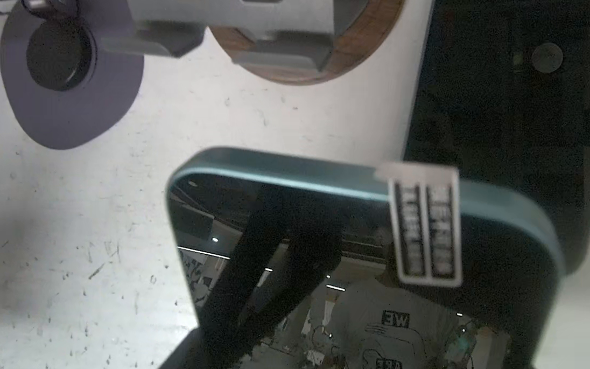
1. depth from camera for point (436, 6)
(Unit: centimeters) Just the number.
12.6
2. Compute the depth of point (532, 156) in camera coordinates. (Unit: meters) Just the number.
0.120
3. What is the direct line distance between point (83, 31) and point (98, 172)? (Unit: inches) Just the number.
2.6
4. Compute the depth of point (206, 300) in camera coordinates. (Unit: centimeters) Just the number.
8.4
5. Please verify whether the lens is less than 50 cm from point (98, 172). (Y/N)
Y
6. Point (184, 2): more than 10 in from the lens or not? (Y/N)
N
